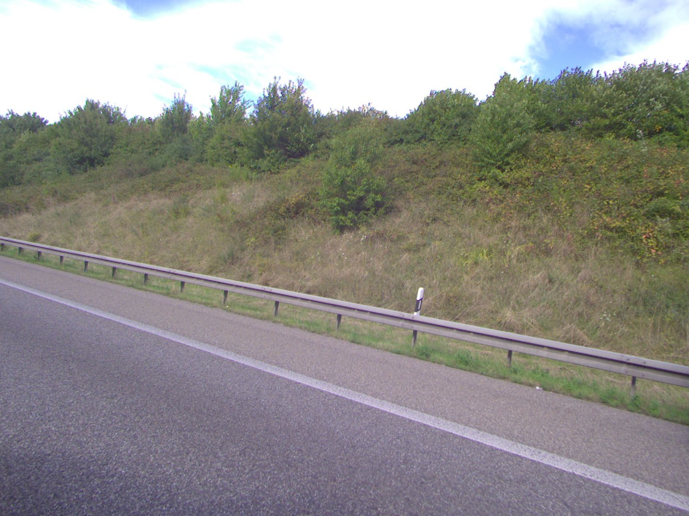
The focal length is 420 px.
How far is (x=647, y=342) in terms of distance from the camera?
31.2 ft

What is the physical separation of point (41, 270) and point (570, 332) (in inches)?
664

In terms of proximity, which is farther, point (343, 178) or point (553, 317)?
point (343, 178)

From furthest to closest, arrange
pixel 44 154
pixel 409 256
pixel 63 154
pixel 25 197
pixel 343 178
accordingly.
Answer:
pixel 44 154 → pixel 63 154 → pixel 25 197 → pixel 343 178 → pixel 409 256

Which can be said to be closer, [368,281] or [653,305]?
[653,305]

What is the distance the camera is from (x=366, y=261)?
52.4ft

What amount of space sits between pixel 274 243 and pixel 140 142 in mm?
30106

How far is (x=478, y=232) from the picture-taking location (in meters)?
16.2

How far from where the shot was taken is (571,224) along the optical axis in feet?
48.4

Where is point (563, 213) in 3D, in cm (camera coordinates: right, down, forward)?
(785, -154, 1487)

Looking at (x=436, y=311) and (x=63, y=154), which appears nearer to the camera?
(x=436, y=311)

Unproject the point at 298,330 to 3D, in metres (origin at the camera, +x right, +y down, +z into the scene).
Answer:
(-1.01, 1.53, 9.38)

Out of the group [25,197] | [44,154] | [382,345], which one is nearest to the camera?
[382,345]

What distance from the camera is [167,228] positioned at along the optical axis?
24.2 m

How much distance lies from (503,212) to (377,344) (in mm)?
10012

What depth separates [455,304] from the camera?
12199mm

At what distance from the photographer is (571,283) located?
12.1 meters

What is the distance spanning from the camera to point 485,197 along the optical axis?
18110 mm

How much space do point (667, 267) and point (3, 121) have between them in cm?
7441

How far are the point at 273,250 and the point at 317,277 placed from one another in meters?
3.73

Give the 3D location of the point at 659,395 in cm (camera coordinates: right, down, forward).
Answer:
(620, 262, 798)

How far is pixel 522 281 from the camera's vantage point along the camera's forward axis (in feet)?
41.6

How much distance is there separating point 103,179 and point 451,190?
31943mm
